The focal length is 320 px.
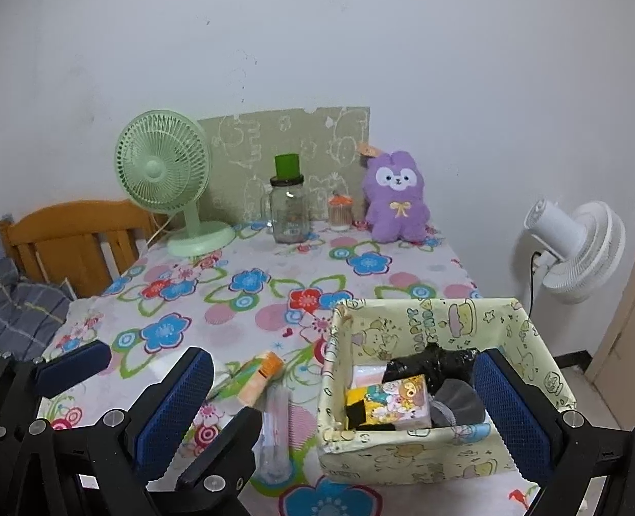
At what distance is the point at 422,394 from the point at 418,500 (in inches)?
3.92

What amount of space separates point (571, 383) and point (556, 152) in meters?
1.039

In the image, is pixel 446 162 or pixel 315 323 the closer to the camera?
pixel 315 323

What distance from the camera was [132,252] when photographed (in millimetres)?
849

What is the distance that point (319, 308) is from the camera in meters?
0.467

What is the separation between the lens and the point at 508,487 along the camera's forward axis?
0.610 ft

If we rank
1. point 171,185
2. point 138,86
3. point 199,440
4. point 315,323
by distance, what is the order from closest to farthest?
1. point 199,440
2. point 315,323
3. point 171,185
4. point 138,86

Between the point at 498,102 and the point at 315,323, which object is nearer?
the point at 315,323

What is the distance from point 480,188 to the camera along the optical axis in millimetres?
734

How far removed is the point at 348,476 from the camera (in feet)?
0.662

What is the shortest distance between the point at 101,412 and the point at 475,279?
94.3 cm

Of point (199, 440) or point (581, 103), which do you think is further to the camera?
point (581, 103)

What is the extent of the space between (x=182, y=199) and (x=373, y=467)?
574 mm

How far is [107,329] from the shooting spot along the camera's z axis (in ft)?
1.424

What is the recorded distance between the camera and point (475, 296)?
0.458 meters

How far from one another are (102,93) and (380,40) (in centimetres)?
77.0

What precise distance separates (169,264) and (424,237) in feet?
1.832

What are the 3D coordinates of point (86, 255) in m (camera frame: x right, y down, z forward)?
(-0.793, -0.012, 0.862)

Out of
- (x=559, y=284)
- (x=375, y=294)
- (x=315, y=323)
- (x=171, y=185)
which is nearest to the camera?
(x=315, y=323)

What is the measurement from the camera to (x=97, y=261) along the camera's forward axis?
0.872m

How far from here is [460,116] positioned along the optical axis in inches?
25.92

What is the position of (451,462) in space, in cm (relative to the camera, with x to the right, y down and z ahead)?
(9.8, 15.4, 18.4)

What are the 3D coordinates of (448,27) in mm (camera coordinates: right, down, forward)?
(299, -557, 556)
